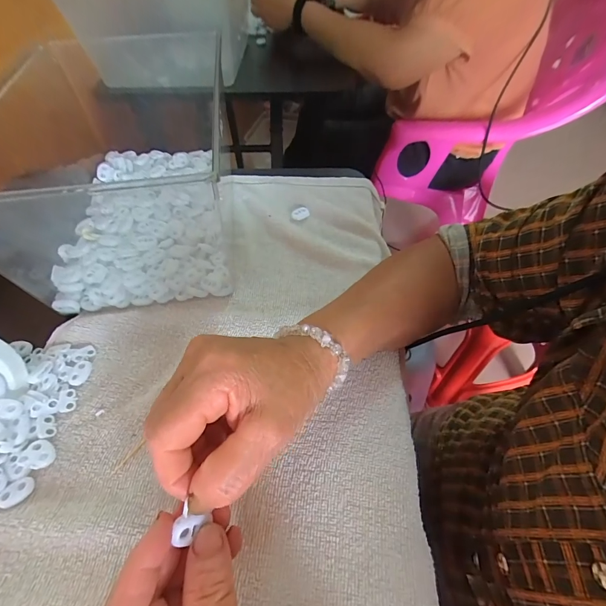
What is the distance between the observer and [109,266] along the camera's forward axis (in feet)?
1.132

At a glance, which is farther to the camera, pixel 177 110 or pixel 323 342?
pixel 177 110

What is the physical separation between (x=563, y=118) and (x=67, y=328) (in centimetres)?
94.8

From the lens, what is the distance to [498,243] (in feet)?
0.892

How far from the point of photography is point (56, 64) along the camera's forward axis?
1.250 feet

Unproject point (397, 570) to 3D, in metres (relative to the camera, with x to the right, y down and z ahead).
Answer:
(0.059, 0.167, 0.211)

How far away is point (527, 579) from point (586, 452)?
0.297 ft

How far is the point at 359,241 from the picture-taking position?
38.2 centimetres

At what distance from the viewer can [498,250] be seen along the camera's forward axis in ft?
0.888

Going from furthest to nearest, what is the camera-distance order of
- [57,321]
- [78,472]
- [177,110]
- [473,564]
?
[177,110]
[57,321]
[473,564]
[78,472]

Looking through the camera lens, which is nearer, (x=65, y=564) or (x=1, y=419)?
(x=65, y=564)

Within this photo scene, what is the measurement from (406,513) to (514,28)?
90.0cm

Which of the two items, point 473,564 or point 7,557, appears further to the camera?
point 473,564

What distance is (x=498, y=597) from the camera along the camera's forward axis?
10.00 inches

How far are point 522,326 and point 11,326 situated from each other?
0.450 m

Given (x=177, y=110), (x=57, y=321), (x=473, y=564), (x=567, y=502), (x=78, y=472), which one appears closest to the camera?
(x=567, y=502)

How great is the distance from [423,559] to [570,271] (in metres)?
0.213

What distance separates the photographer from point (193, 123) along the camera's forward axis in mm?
670

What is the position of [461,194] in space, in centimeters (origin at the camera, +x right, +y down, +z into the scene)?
(49.8, -34.1, 106.4)

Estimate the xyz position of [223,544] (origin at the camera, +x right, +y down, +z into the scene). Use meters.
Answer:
(-0.039, 0.119, 0.166)

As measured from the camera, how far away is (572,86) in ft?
2.639

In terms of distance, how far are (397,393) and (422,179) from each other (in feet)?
2.799

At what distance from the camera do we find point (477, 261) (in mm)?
286
